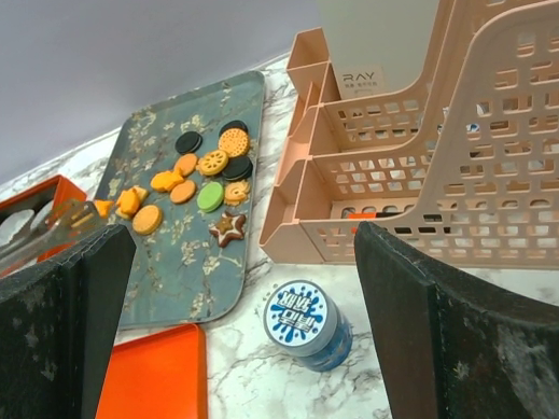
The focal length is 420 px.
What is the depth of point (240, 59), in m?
0.772
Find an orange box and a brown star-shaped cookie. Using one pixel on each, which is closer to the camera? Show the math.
Orange box: pixel (56, 189), depth ~ 70.6 cm
Brown star-shaped cookie: pixel (226, 229), depth ~ 54.1 cm
Compare the depths: 54.1 < 70.6
Closer: brown star-shaped cookie
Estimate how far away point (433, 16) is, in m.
0.424
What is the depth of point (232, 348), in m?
0.459
